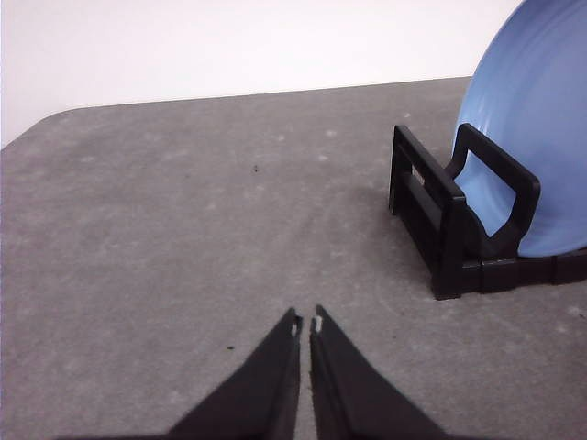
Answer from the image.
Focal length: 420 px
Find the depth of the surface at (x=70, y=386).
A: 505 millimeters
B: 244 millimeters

B

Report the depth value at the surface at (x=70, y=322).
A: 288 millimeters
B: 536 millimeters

A

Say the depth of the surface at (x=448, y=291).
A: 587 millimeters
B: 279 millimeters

B

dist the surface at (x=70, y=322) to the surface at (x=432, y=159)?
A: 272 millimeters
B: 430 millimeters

A

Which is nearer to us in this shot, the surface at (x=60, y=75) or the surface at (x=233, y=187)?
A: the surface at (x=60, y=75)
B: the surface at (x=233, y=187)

B

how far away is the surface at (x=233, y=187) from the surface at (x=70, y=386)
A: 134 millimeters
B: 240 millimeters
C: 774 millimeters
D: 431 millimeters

B

